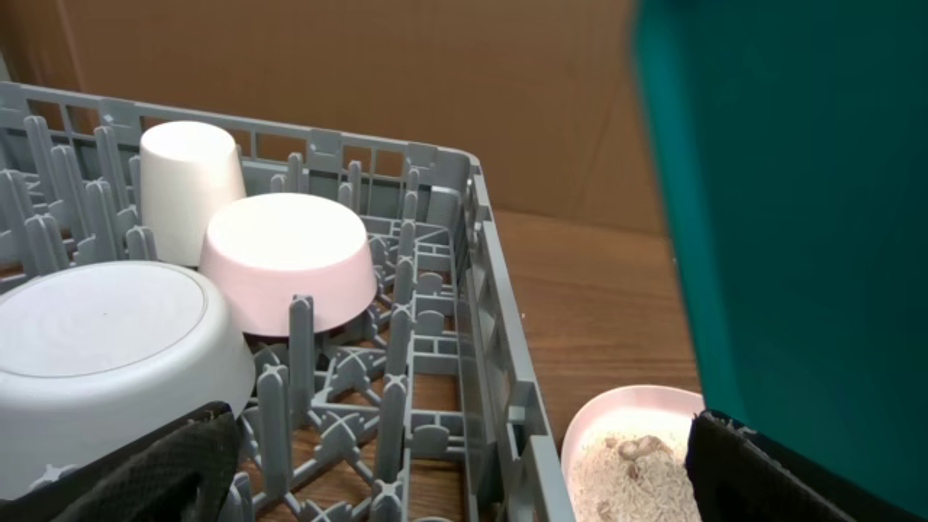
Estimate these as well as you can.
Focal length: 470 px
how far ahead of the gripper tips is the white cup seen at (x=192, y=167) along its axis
228 millimeters
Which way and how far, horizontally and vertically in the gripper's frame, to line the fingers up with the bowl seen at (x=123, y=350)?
left: 144 millimeters, down: 48 millimeters
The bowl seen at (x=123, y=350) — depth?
197 millimeters
